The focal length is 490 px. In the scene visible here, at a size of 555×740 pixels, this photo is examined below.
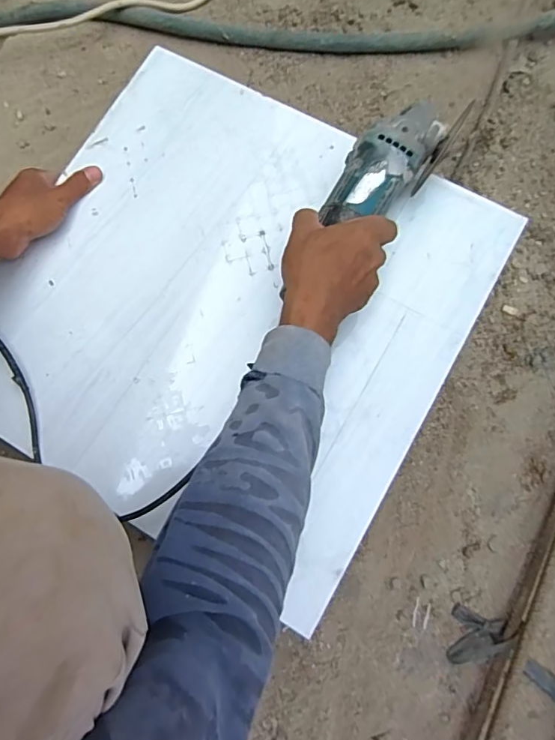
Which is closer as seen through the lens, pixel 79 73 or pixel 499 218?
pixel 499 218

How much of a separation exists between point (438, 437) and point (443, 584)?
170 millimetres

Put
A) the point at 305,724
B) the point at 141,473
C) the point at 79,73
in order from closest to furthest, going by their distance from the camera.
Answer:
the point at 141,473 → the point at 305,724 → the point at 79,73

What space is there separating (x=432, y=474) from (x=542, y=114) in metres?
0.540

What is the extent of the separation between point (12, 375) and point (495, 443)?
1.900ft

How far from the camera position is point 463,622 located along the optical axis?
23.15 inches

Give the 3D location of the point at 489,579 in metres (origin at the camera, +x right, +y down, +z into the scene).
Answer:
(0.249, 0.248, 0.604)

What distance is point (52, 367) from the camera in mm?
522

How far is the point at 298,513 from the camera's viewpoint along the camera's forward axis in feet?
1.125

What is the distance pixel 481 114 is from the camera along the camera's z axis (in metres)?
0.706

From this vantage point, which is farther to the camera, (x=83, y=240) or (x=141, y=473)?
(x=83, y=240)

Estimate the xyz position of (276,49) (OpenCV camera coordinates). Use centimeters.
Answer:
(-0.2, -45.9, 69.7)

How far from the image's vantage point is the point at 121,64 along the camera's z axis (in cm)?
68.3

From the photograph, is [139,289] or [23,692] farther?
[139,289]

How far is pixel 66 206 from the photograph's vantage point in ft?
1.774

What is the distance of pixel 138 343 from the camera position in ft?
1.729

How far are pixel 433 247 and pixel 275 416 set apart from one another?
31.7cm

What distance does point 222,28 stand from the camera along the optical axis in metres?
0.689

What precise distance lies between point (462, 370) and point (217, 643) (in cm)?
47.8

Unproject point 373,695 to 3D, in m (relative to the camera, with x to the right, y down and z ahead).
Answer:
(0.106, 0.364, 0.564)

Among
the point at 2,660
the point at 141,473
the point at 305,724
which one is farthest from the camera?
the point at 305,724

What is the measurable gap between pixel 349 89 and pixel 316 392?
1.749ft

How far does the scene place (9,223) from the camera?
48.9 cm
